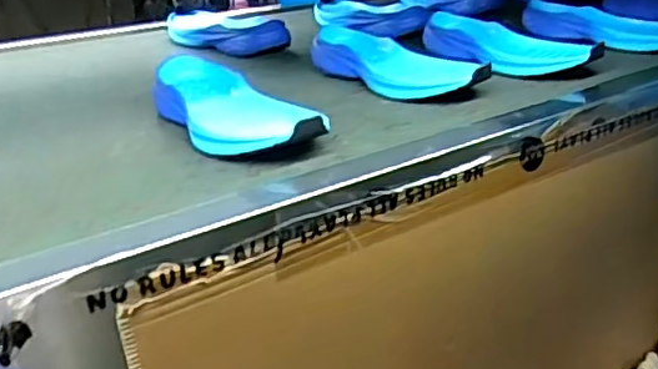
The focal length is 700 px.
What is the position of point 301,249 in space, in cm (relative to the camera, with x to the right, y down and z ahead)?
(-2.0, 4.9, 53.1)

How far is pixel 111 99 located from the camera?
840 millimetres

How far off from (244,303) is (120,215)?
111 millimetres

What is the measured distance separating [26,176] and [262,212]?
230 mm

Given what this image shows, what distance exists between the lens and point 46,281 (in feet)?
1.447

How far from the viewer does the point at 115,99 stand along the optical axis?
0.839 meters

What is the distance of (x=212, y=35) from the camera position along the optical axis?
104.7 centimetres

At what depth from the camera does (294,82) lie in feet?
2.781

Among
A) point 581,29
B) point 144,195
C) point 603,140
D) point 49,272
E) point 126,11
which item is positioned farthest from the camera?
point 126,11

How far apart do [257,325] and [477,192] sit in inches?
9.05

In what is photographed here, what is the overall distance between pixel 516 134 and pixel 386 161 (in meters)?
0.151

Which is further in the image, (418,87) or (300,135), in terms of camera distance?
(418,87)

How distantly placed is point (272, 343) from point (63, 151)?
0.899 feet

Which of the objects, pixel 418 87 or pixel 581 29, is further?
pixel 581 29

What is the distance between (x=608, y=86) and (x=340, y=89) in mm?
310

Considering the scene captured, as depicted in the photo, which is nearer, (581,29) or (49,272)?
(49,272)

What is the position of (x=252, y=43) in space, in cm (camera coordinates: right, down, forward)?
(-10.4, -19.8, 98.9)

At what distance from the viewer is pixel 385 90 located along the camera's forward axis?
2.493ft

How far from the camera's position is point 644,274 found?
875 mm

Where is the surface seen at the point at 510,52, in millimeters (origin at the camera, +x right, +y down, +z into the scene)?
(228, -166, 857)

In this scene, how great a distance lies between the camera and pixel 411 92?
744 mm

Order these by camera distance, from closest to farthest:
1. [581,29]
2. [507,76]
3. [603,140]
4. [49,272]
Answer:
1. [49,272]
2. [603,140]
3. [507,76]
4. [581,29]

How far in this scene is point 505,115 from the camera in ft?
2.285
